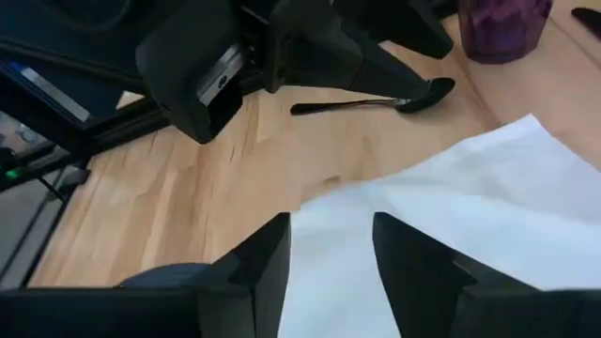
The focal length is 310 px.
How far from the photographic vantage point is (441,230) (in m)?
0.214

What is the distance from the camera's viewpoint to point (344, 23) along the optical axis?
0.447 feet

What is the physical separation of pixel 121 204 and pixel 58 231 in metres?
0.110

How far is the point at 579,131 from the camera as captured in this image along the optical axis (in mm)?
214

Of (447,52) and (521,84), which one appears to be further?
(521,84)

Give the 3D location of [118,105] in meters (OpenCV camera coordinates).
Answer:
(-0.331, -0.119, 0.547)

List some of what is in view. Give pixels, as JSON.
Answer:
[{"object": "spoon", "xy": [371, 100]}]

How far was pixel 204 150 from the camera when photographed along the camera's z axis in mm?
383

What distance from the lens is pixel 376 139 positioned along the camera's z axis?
28.3cm

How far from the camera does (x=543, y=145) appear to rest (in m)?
0.219

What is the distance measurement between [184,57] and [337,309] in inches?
7.32

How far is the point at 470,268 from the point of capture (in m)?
0.065

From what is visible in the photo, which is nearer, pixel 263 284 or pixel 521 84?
pixel 263 284

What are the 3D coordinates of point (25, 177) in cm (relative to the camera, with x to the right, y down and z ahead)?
(-48.9, 1.2, 53.4)

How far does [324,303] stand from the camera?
21.8 centimetres

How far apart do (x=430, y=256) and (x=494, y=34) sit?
26.9 cm

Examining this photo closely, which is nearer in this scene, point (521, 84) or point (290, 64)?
point (290, 64)

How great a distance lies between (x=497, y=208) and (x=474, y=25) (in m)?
0.163
